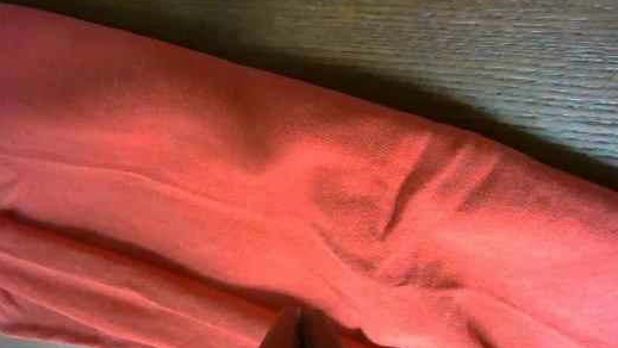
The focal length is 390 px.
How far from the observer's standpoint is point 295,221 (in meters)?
0.13

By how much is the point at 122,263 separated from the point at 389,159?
114mm

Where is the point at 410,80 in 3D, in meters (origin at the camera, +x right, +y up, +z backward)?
(0.029, 0.027, -0.113)

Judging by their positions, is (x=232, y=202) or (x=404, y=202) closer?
(x=404, y=202)

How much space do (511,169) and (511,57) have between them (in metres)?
0.03

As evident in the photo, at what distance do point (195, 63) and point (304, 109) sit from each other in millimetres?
35

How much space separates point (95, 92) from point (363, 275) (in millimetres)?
104

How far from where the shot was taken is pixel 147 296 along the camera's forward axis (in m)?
0.15

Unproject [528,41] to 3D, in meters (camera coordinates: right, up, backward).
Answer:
(0.057, 0.034, -0.102)

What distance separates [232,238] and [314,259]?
32 mm

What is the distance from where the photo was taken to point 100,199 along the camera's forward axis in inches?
5.71

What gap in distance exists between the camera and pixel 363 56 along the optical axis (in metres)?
0.11

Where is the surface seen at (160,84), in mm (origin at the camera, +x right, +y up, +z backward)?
(-44, 27, -114)

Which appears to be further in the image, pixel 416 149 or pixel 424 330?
pixel 424 330

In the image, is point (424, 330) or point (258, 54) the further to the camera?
point (424, 330)

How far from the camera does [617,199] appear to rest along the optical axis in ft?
0.37

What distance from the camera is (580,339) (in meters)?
0.14

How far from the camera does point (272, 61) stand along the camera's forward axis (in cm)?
11.9

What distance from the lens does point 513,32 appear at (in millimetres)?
102

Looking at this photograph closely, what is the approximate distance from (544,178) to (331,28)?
7.4 centimetres

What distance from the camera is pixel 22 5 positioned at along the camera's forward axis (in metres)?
0.13
